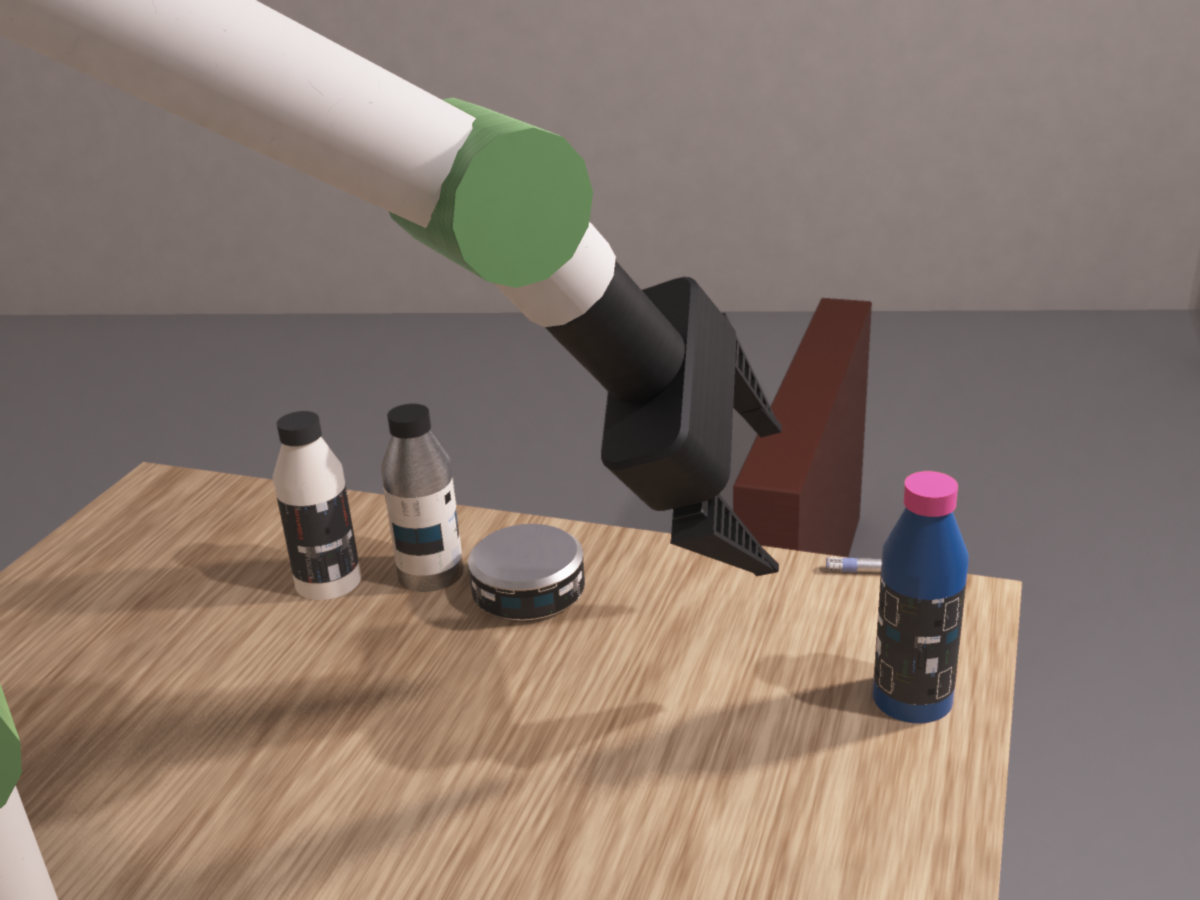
Between the bottle at x=921, y=604 and the can at x=526, y=572, the nearer to the camera turns out to be the bottle.
The can at x=526, y=572 and the bottle at x=921, y=604 are 28.8 cm apart.
Comparing the surface at x=597, y=777 and the surface at x=242, y=182, the more distant object is the surface at x=242, y=182.
Of the surface at x=355, y=559 and the surface at x=478, y=184, the shallower in depth is the surface at x=478, y=184.
Looking at the surface at x=433, y=679 and the surface at x=756, y=360, what sits nearer the lens is the surface at x=433, y=679.
In this image, the depth of the surface at x=287, y=428 is roughly 88.4 cm.
